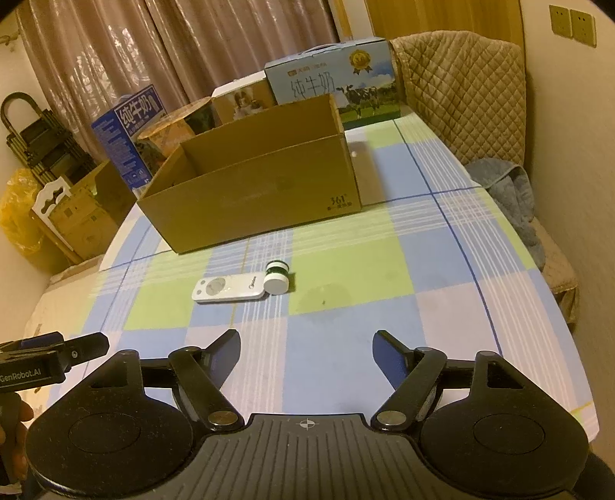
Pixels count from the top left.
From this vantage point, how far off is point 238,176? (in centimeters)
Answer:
36.3 cm
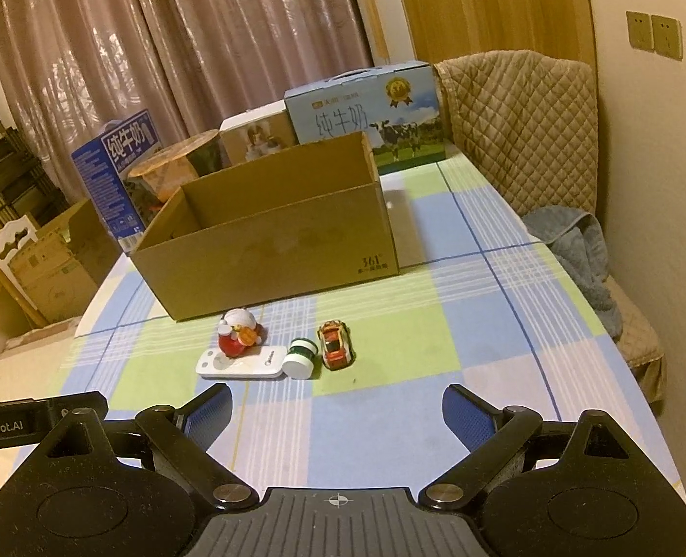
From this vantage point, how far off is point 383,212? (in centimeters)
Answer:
39.3 cm
